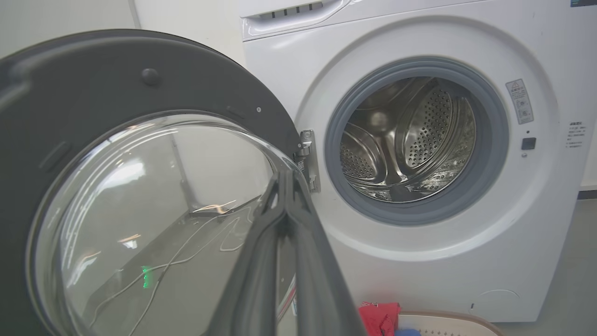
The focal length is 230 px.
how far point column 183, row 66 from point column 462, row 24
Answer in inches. about 16.7 inches
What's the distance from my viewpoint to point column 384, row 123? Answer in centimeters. about 79.9 centimeters
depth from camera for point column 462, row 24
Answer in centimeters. about 35.5 centimeters
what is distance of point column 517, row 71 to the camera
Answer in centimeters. about 36.7 centimeters
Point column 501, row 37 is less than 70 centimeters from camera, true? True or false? true
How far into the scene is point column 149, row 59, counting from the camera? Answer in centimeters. about 22.7 centimeters
